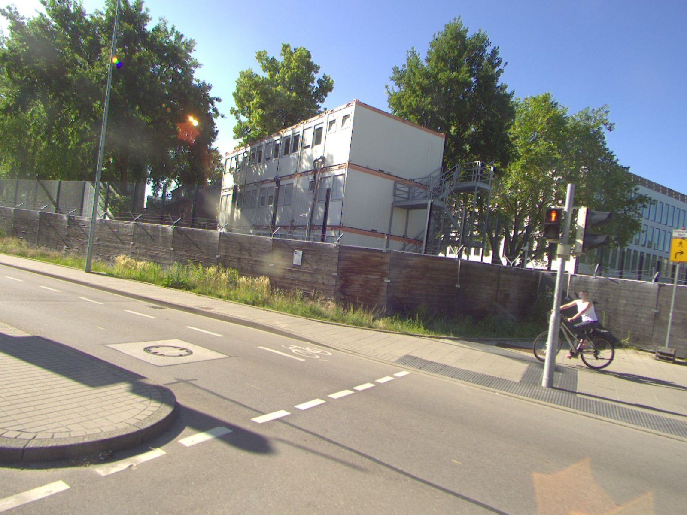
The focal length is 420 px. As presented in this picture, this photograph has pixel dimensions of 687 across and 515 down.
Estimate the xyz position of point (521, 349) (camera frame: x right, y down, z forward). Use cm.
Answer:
(450, 227, 1095)

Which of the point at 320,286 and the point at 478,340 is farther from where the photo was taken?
the point at 320,286

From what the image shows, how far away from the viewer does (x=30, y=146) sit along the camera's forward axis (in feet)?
143

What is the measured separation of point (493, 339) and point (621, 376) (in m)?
3.05

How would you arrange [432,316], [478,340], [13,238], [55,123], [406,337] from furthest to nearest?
[55,123] > [13,238] > [432,316] > [478,340] > [406,337]

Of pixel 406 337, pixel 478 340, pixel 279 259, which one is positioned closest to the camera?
pixel 406 337

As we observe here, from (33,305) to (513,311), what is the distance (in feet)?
45.5

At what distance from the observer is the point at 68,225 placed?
63.9ft

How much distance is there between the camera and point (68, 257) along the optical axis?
1903cm

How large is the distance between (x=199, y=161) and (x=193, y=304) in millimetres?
19357

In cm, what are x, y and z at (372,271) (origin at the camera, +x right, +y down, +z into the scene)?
(82, 41, 1228)

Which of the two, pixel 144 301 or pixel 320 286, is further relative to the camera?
pixel 320 286

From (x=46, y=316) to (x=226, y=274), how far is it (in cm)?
717

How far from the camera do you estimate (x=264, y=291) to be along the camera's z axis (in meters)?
13.3

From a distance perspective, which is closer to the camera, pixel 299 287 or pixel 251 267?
pixel 299 287

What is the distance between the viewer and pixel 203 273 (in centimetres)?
1465

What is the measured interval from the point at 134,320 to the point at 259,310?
3.76 meters

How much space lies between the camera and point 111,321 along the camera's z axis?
778 centimetres

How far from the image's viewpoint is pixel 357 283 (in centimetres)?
1233

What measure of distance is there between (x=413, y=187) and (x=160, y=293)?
13.8 m

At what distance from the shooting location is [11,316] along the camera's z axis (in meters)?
6.88

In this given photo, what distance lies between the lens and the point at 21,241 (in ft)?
67.5

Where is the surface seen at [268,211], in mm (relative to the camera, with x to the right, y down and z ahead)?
(-4681, -2709, 26016)
